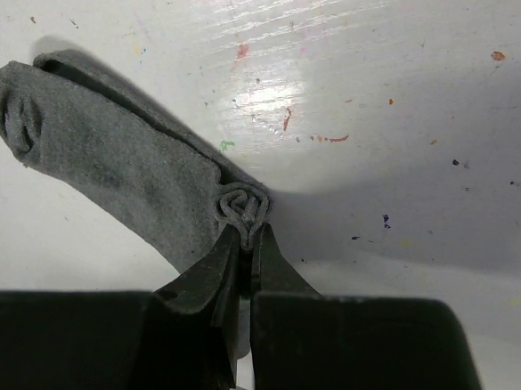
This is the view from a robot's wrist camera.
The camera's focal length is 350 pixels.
Moving straight along its axis, the tool tip reaches the level of the light grey sock located at [74, 122] after 1.8 in.
With respect to the gripper tips, the lateral displacement of the light grey sock located at [74, 122] is 3.3 in left.
